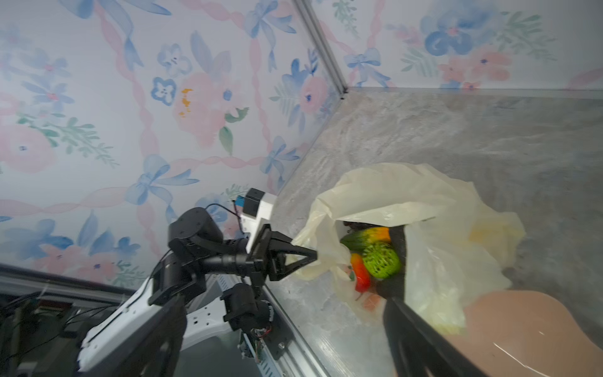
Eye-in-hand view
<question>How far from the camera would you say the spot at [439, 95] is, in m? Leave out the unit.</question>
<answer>0.597</answer>
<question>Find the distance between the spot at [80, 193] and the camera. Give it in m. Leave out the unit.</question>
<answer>0.509</answer>
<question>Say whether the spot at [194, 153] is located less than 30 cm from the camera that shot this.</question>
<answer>Nope.</answer>
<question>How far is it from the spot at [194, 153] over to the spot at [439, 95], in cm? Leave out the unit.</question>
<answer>72.4</answer>
